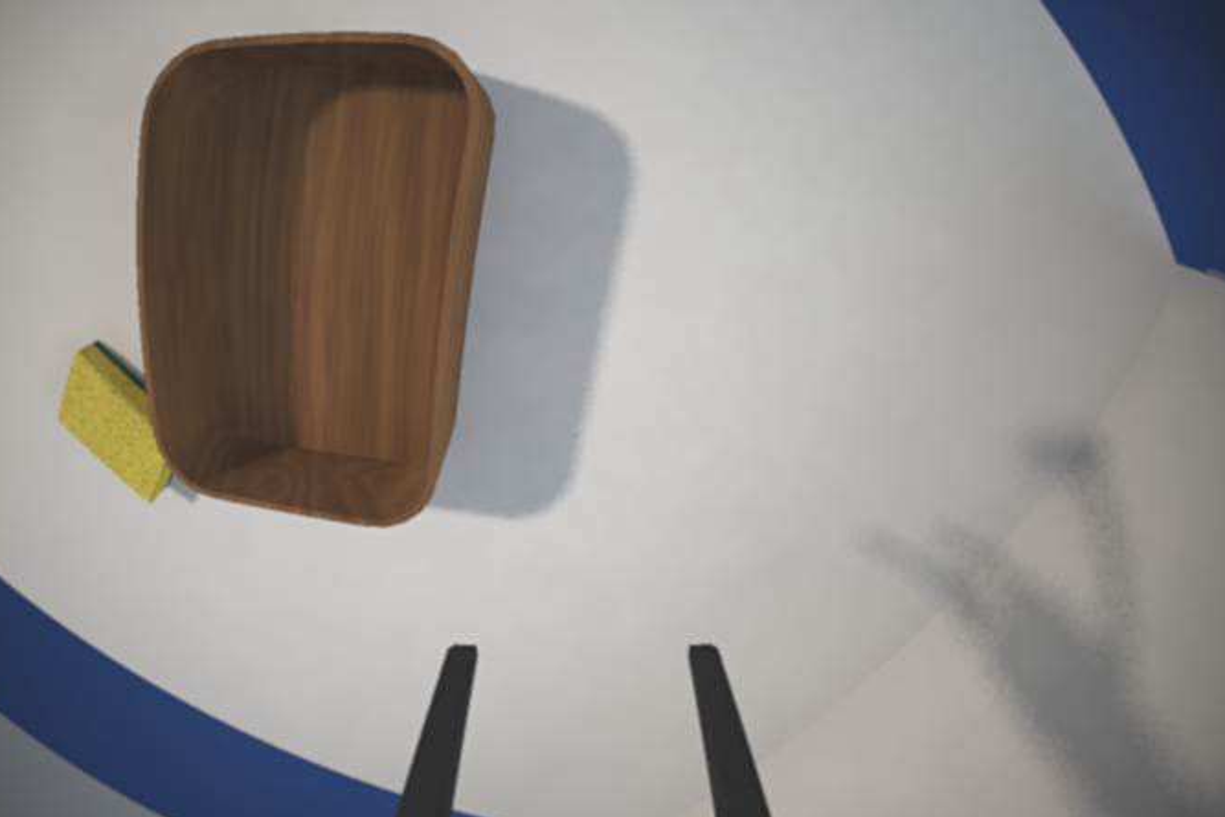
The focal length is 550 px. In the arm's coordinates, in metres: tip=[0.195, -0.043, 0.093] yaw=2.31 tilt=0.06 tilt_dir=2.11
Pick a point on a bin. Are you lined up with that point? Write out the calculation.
Bin: pixel (309, 267)
Going straight down, the gripper lands at: (560, 368)
Offset right in the image ~ -0.129 m
Offset up in the image ~ 0.062 m
Image right, in the arm's axes = (cos(yaw), sin(yaw)) = (cos(2.31), sin(2.31)) = (-0.674, 0.739)
Image up, in the arm's axes = (-sin(yaw), cos(yaw)) = (-0.739, -0.674)
Move = offset right * image right + offset up * image up = -0.129 * (-0.674, 0.739) + 0.062 * (-0.739, -0.674) = (0.041, -0.137) m
Target = tip + move = (0.195, -0.043) + (0.041, -0.137) = (0.236, -0.180) m
Length of the move = sqrt(0.041**2 + (-0.137)**2) = 0.143 m
Lined up (within 0.02 m)? 0.143 >= 0.02, so no
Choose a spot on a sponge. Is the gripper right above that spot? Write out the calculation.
Sponge: pixel (112, 419)
Going straight down, the gripper lands at: (560, 368)
Offset right in the image ~ -0.278 m
Offset up in the image ~ -0.008 m
Image right, in the arm's axes = (cos(yaw), sin(yaw)) = (cos(2.31), sin(2.31)) = (-0.674, 0.739)
Image up, in the arm's axes = (-sin(yaw), cos(yaw)) = (-0.739, -0.674)
Move = offset right * image right + offset up * image up = -0.278 * (-0.674, 0.739) + (-0.008) * (-0.739, -0.674) = (0.193, -0.200) m
Target = tip + move = (0.195, -0.043) + (0.193, -0.200) = (0.388, -0.243) m
Length of the move = sqrt(0.193**2 + (-0.200)**2) = 0.278 m
Lined up (within 0.02 m)? 0.278 >= 0.02, so no
